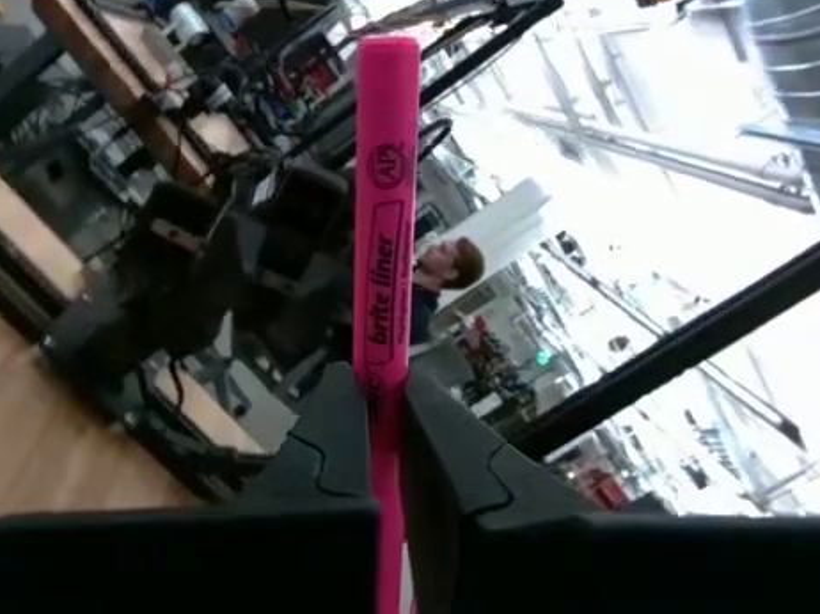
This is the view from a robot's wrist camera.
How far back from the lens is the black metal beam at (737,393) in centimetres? roughly 375.2 centimetres
